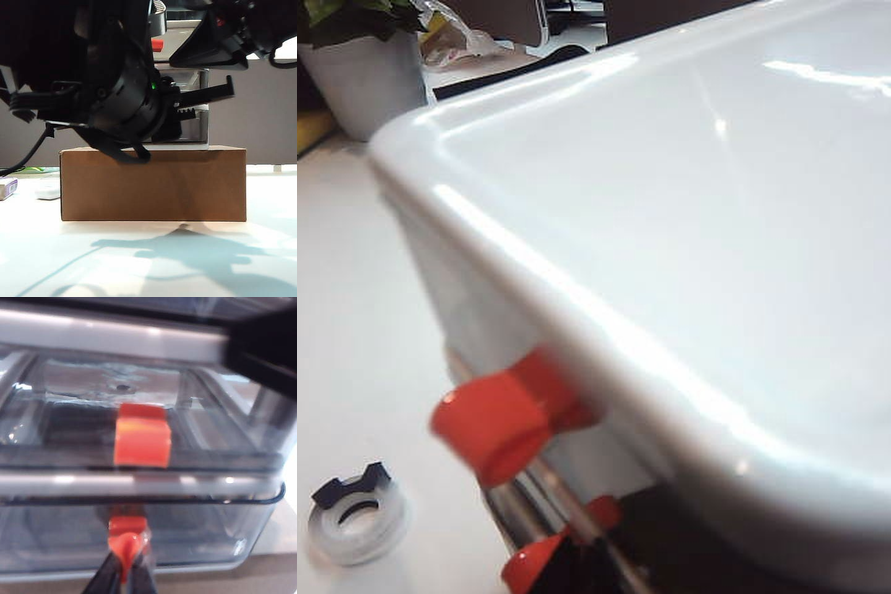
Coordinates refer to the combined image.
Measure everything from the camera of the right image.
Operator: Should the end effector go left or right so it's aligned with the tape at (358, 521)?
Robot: Left, judging by the image.
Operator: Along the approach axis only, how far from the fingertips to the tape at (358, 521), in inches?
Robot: The tape at (358, 521) is 6.9 in ahead.
